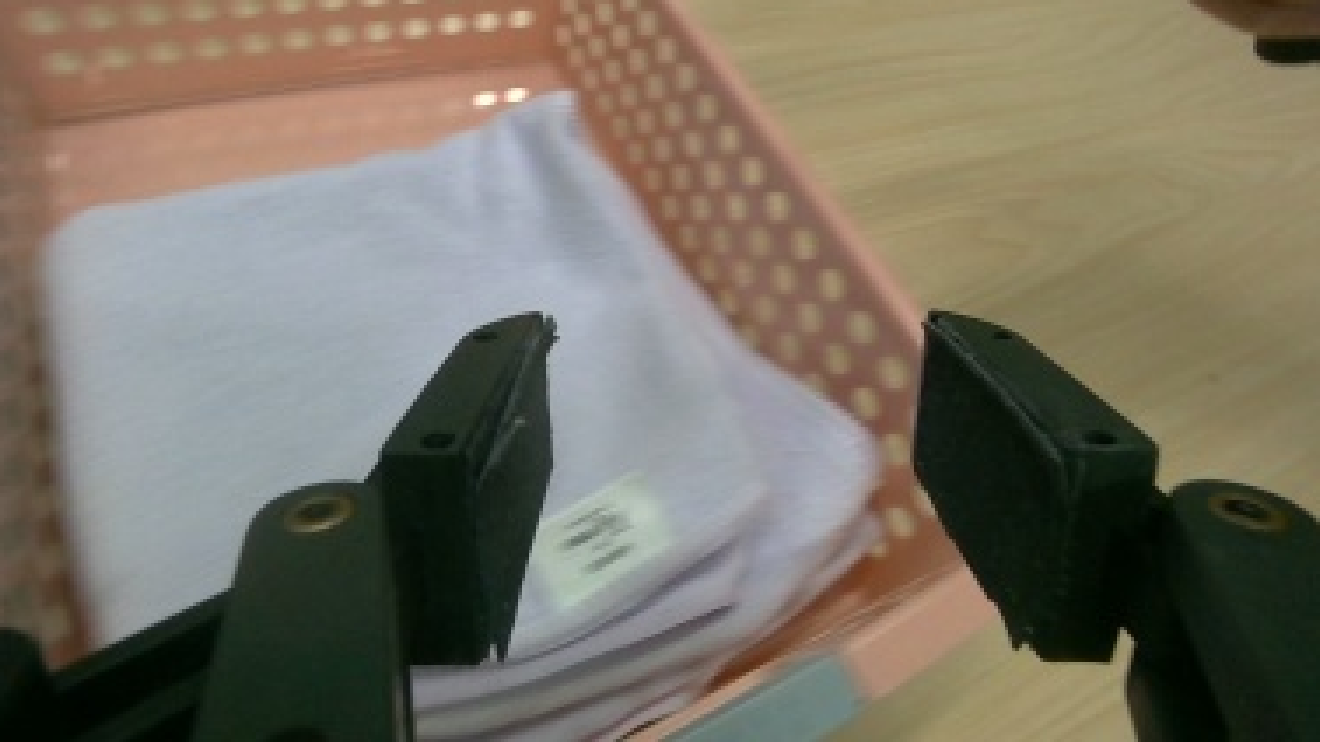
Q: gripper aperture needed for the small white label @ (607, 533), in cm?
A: 1.9 cm
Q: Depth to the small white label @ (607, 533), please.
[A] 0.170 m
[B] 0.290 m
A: [A] 0.170 m
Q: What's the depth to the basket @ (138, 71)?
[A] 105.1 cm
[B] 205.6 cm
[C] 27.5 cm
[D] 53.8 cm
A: [C] 27.5 cm
